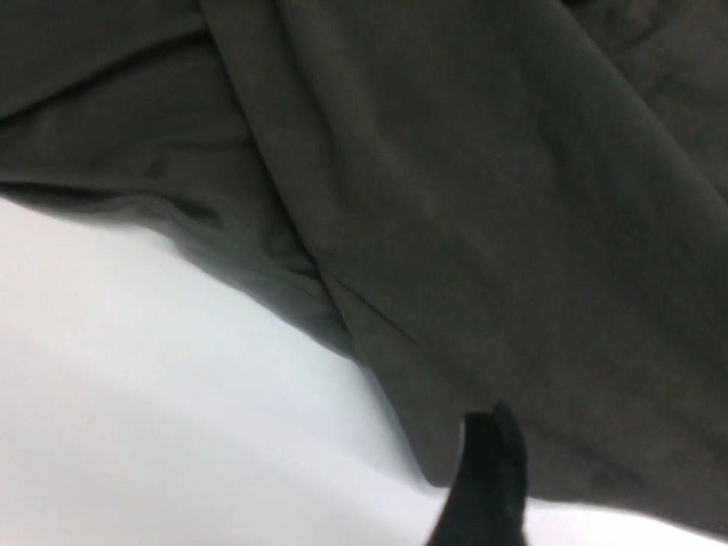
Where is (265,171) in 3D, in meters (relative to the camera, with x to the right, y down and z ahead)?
(-0.044, -0.045, 0.310)

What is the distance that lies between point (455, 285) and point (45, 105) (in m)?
0.214

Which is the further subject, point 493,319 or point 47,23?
point 47,23

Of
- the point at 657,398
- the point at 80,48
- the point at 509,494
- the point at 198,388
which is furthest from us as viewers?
the point at 80,48

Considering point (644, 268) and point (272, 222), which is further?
point (272, 222)

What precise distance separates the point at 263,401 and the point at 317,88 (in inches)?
5.47

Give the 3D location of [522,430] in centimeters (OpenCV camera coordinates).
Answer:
(6.1, 6.1, 26.0)

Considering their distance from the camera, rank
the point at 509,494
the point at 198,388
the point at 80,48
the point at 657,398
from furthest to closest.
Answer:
the point at 80,48 → the point at 198,388 → the point at 657,398 → the point at 509,494

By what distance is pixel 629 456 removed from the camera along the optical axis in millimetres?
252

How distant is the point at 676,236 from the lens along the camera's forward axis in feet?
0.882

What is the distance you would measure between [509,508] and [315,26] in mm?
273

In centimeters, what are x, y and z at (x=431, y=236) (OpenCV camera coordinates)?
(2.8, -1.5, 28.6)

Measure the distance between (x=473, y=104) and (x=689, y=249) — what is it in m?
0.108

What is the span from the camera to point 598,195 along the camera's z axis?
10.93 inches

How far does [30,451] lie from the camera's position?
0.302 metres

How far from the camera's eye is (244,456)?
0.925ft

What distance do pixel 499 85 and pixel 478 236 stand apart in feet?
0.224

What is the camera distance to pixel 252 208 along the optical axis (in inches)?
12.08

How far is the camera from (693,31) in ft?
0.942

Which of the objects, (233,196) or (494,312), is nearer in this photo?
(494,312)

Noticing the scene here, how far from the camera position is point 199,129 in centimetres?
32.0

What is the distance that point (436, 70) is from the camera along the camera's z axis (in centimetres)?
30.2

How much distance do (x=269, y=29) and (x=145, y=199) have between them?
0.096 metres
